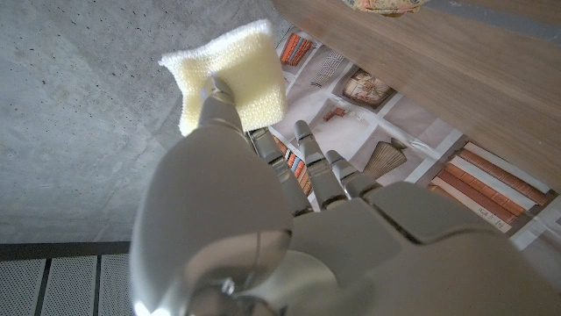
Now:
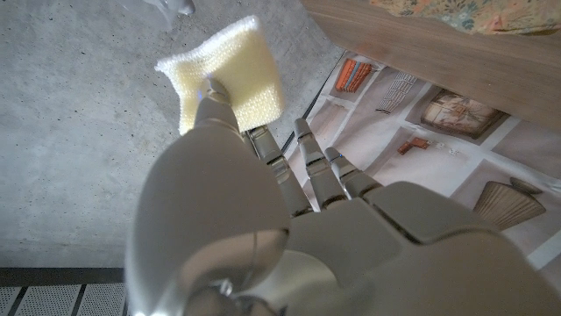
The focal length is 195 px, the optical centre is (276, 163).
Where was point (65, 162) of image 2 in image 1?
out of view
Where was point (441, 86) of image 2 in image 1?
[359, 65]
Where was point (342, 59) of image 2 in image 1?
[288, 33]
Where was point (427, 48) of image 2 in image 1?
[345, 27]
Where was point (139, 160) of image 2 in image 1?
[56, 113]
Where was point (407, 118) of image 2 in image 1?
[333, 91]
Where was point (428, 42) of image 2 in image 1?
[345, 21]
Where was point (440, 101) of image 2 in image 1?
[357, 78]
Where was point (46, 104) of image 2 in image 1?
out of view
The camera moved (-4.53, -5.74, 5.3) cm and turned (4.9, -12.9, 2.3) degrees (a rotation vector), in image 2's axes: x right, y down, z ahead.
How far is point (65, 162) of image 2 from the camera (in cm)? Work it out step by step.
Same point in image 1: out of view, so can't triangulate
Depth by eye ≈ 73.5 cm
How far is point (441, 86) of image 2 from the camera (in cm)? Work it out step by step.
Same point in image 1: (359, 65)
Lens distortion: small, but non-square pixels can throw off triangulation
Depth by eye ≈ 48.3 cm
